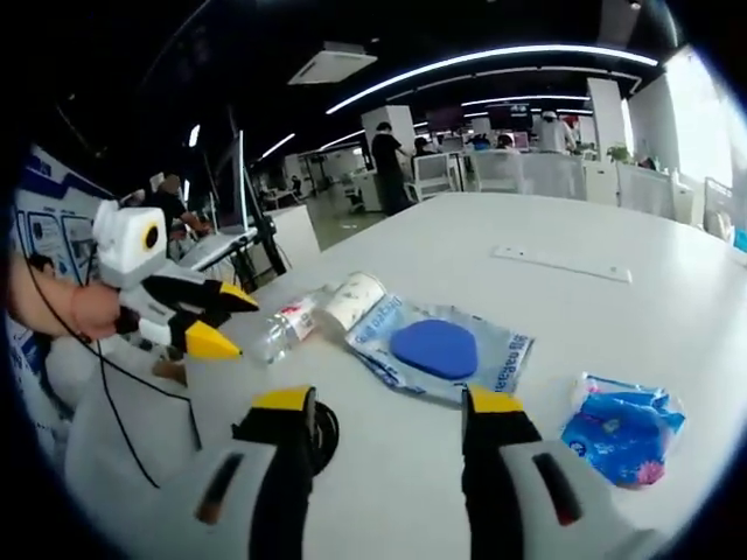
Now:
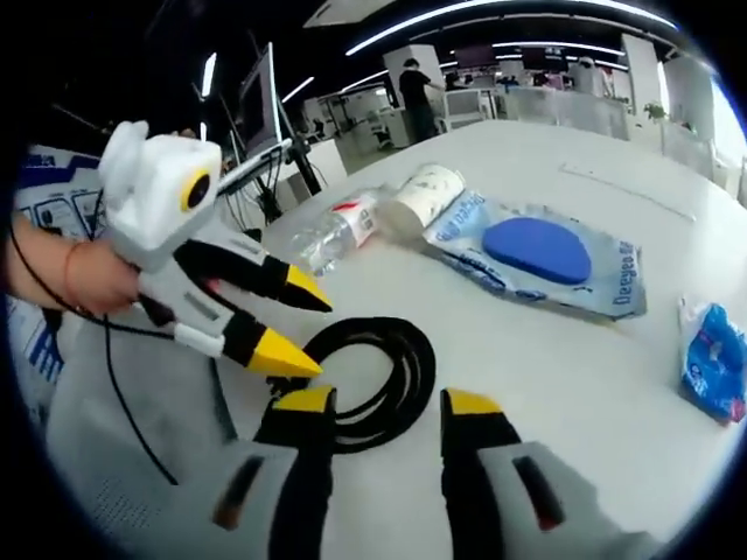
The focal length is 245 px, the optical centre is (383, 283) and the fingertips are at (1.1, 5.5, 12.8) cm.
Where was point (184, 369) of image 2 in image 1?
[172, 417]
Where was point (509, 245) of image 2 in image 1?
[409, 348]
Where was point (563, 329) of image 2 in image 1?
[438, 418]
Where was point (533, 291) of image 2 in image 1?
[416, 387]
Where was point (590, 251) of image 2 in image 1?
[480, 349]
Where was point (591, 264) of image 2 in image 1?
[478, 361]
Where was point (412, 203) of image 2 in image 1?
[337, 312]
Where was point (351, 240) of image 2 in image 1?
[295, 337]
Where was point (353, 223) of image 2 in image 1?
[295, 324]
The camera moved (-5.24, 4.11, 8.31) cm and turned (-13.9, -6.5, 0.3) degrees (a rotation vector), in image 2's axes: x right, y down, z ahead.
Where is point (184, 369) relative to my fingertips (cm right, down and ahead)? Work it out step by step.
Match in image 1: (172, 417)
Lens distortion: too large to triangulate
Estimated depth ≈ 19.5 cm
Right of the camera ≈ -22.3 cm
Down from the camera ≈ 9.6 cm
Offset = (right, down, depth) − fingertips = (-22.3, 9.6, 19.5) − (1.1, 5.5, 12.8) = (-23.4, 4.1, 6.7) cm
Would closing now pinch that exact spot? no
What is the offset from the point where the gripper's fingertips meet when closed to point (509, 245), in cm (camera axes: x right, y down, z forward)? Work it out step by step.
Match in image 1: (409, 348)
Lens distortion: too large to triangulate
Estimated depth ≈ 20.1 cm
Right of the camera ≈ 11.5 cm
Down from the camera ≈ -3.5 cm
Offset = (right, down, depth) − fingertips = (11.5, -3.5, 20.1) − (1.1, 5.5, 12.8) = (10.4, -9.0, 7.3) cm
Would closing now pinch that exact spot? no
